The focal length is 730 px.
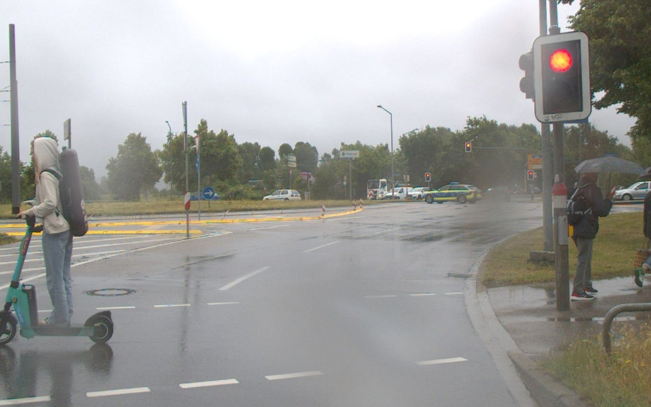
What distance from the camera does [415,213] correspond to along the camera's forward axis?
1317 inches

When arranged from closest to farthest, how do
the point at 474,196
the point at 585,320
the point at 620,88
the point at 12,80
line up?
the point at 585,320 → the point at 620,88 → the point at 12,80 → the point at 474,196

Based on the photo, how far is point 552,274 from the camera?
11.7 metres

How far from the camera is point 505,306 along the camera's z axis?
30.6ft

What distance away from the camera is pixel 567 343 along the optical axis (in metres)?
5.87

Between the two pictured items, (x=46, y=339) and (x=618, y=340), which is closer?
(x=618, y=340)

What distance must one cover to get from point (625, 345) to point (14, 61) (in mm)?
34262

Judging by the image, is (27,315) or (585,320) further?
(585,320)

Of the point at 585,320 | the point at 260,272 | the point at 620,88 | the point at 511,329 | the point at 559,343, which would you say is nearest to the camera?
the point at 559,343

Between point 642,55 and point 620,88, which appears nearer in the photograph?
point 642,55

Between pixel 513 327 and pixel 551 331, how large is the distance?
492 millimetres

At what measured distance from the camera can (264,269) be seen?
1315 centimetres

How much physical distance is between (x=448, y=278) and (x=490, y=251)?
120 inches

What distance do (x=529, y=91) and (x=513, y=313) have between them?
257cm

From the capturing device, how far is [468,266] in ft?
46.0

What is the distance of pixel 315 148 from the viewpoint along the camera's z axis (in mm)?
45906

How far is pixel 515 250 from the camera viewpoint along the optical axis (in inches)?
607

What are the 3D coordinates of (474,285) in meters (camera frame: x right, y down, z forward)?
(2.25, 1.18, 11.20)

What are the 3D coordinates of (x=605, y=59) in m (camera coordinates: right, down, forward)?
(6.32, -3.10, 16.67)

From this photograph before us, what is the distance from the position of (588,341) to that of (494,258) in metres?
7.95

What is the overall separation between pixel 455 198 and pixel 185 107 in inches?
1562

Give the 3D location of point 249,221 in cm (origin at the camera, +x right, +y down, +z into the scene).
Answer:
(-293, 68, 2823)

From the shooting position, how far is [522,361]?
6421mm
